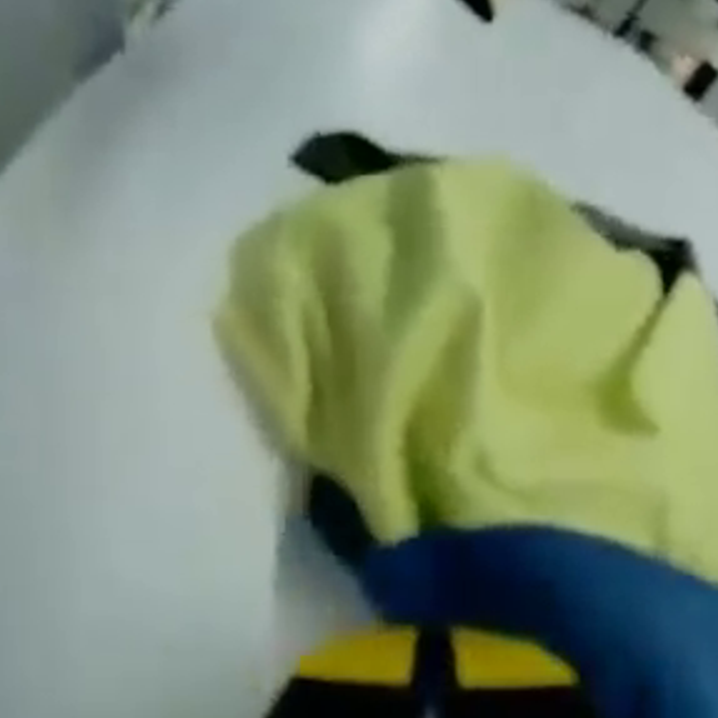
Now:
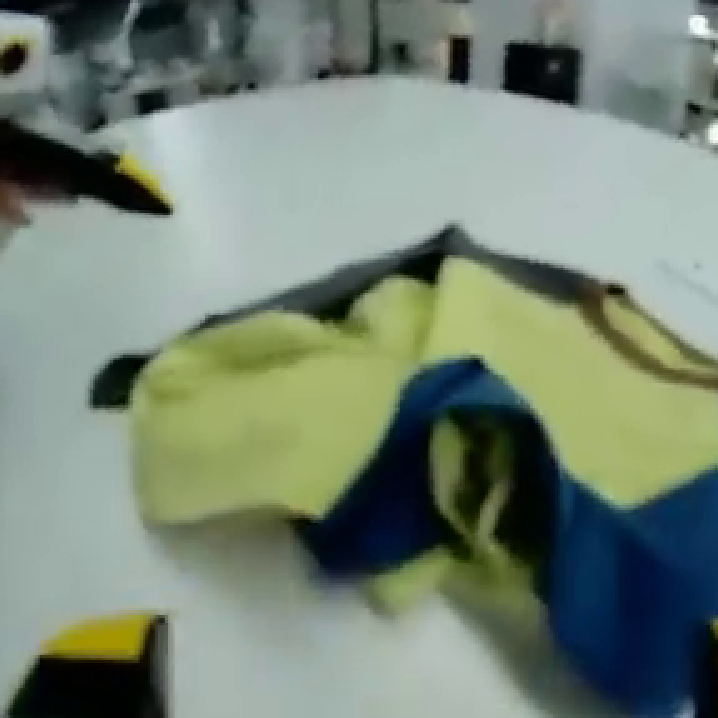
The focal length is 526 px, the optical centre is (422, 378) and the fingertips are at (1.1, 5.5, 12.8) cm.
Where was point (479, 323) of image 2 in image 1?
[689, 348]
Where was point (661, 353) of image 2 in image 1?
out of view
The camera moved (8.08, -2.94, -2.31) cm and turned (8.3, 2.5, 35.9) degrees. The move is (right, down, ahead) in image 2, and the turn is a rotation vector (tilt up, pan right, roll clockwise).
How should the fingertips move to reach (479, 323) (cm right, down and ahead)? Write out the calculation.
Match in image 1: (689, 348)
Lens distortion: too large to triangulate
Estimated depth ≈ 30.4 cm
Right of the camera = (x − centre x) × depth ÷ focal length = (479 − 422) × 30.4 ÷ 526 = 3.3 cm
Down from the camera = (y − centre y) × depth ÷ focal length = (323 − 378) × 30.4 ÷ 526 = -3.2 cm
Offset = (right, down, depth) − fingertips = (3.3, -3.2, 30.4) − (1.1, 5.5, 12.8) = (2.2, -8.7, 17.6) cm
Between the fingers? no
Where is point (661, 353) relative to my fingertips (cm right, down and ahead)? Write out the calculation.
Match in image 1: out of view, so can't triangulate
Estimated depth ≈ 29.5 cm
Right of the camera ≈ 14.4 cm
Down from the camera ≈ -1.5 cm
Offset = (right, down, depth) − fingertips = (14.4, -1.5, 29.5) − (1.1, 5.5, 12.8) = (13.3, -7.0, 16.7) cm
Between the fingers? no
